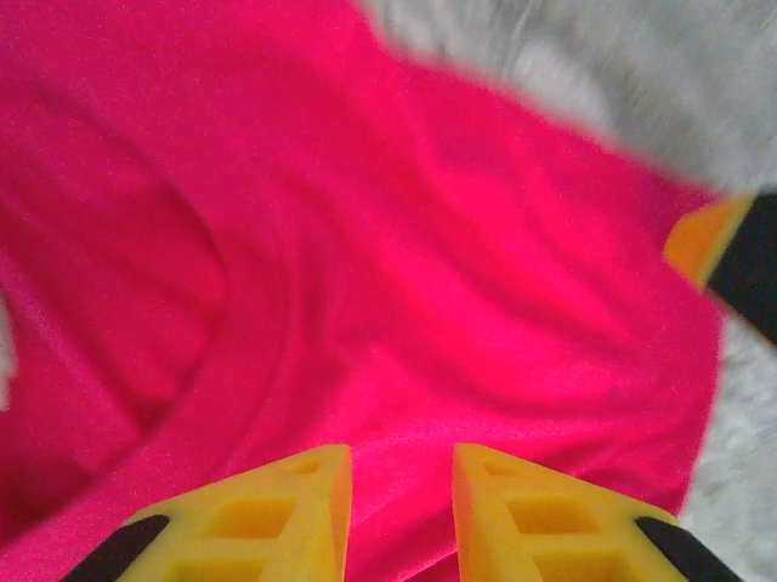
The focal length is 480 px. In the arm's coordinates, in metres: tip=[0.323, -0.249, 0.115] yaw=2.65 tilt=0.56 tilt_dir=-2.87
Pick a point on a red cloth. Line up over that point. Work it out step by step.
Red cloth: at (287, 239)
Where the gripper would land: (295, 367)
Offset right in the image ≈ -0.003 m
Offset up in the image ≈ 0.048 m
Image right, in the arm's axes = (cos(yaw), sin(yaw)) = (cos(2.65), sin(2.65)) = (-0.882, 0.472)
Image up, in the arm's axes = (-sin(yaw), cos(yaw)) = (-0.472, -0.882)
Move = offset right × image right + offset up × image up = -0.003 × (-0.882, 0.472) + 0.048 × (-0.472, -0.882) = (-0.020, -0.044) m
Goal = tip + move = (0.323, -0.249) + (-0.020, -0.044) = (0.303, -0.293) m
Distance to move = √((-0.020)² + (-0.044)²) = 0.048 m
Already lined up (within 0.02 m)? 0.048 ≥ 0.02, so no
